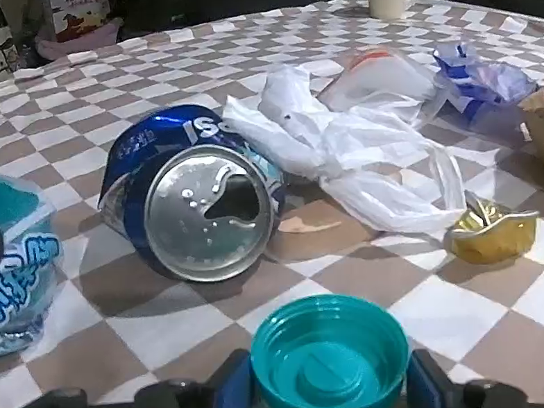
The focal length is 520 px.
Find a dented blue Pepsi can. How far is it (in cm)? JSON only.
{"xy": [190, 192], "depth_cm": 20.0}
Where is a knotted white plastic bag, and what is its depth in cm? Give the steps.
Position in the image: (321, 145)
Edge pixels: (322, 189), (376, 109)
Apparent span = √((376 - 322)² + (189 - 109)²) = 97 px
Physical span ≈ 4.7 cm
Depth = focal length · physical span / apparent span = 520 · 4.7 / 97 = 25.2 cm
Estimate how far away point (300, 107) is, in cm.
30.1
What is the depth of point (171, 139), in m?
0.249
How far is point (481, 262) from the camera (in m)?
0.235
